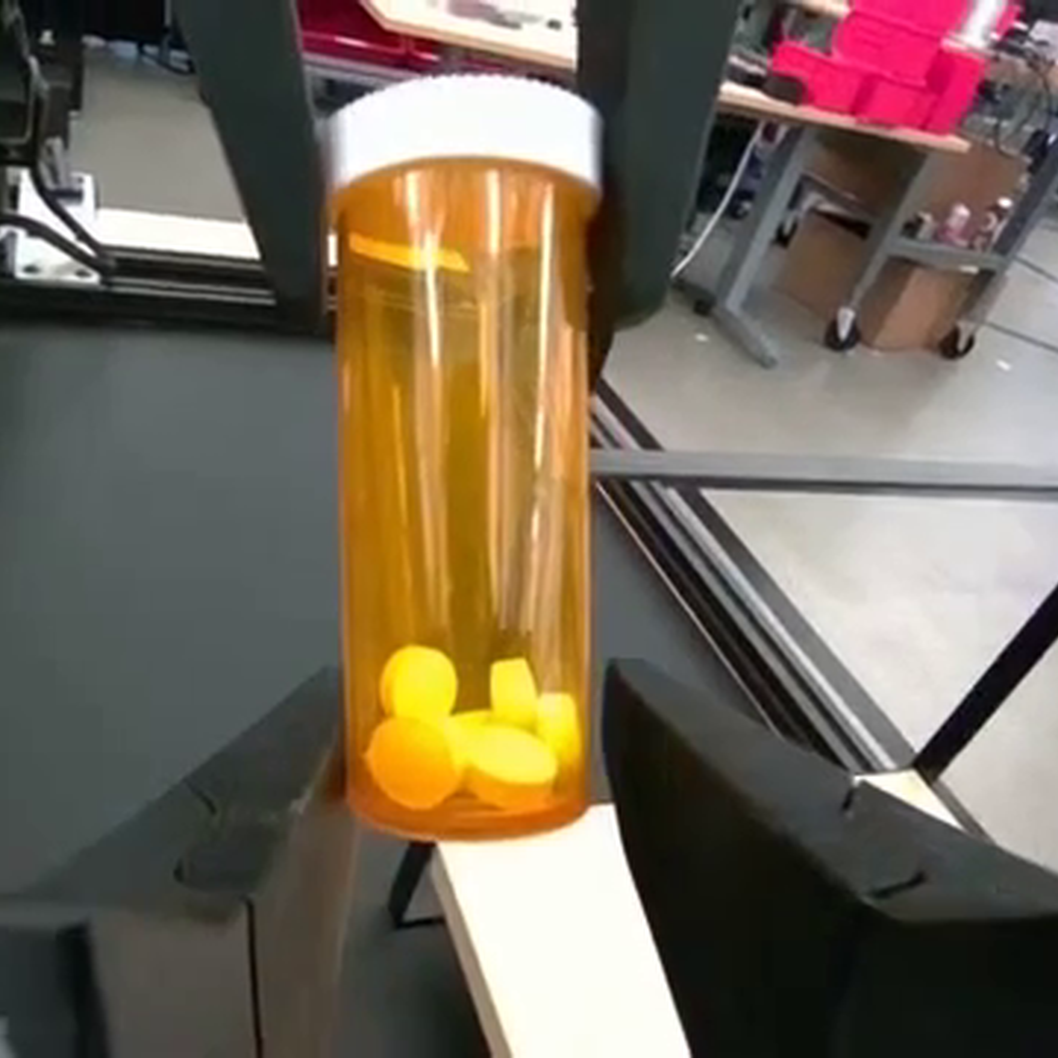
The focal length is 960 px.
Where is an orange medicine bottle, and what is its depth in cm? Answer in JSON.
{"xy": [459, 151], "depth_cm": 7.5}
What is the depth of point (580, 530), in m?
0.09
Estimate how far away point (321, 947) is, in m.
0.08
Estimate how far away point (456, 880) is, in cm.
27.3
